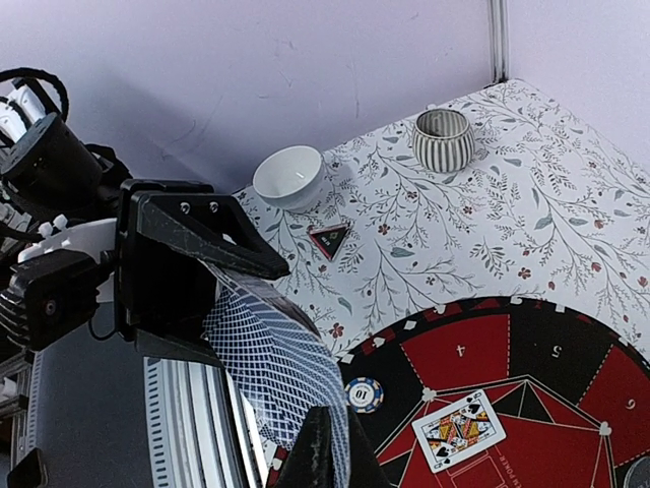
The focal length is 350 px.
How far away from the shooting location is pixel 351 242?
0.497 metres

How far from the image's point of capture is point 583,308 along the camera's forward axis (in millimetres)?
332

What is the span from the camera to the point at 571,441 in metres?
0.253

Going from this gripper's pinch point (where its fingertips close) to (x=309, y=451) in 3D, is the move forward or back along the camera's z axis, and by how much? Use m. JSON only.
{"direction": "back", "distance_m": 0.026}

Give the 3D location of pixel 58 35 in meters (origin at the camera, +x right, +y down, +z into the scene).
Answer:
(-0.449, -0.345, 0.385)

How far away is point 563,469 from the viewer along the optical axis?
0.785ft

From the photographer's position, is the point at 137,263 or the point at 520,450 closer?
the point at 137,263

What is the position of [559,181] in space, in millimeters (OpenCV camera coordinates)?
(359, -93, 447)

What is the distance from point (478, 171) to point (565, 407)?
0.366m

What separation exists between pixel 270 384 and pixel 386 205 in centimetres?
42.0

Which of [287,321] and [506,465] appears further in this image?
[506,465]

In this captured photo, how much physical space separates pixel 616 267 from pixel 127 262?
0.519 meters

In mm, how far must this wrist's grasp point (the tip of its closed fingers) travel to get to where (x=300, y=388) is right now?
21

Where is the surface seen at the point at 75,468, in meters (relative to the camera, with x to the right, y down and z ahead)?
(-0.414, 0.373, 0.379)

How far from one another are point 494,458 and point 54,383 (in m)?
0.747

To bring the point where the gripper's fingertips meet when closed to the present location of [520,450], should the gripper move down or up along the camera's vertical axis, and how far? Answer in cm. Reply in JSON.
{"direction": "down", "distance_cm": 16.0}

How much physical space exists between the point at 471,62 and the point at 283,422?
2.564 ft

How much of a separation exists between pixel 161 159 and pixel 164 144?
0.033m

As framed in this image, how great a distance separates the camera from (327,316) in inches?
17.20

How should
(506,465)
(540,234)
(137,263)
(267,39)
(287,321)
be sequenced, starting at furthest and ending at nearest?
1. (267,39)
2. (540,234)
3. (506,465)
4. (137,263)
5. (287,321)

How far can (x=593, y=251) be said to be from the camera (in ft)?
1.201

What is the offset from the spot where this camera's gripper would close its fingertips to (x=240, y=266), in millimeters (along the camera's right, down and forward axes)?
(-40, -41, 60)

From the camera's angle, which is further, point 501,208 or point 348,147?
point 348,147

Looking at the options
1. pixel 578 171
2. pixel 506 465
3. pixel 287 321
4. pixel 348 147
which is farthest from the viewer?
pixel 348 147

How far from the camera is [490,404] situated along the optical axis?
1.016 feet

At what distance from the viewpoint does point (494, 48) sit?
624 mm

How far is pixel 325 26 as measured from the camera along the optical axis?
53.2cm
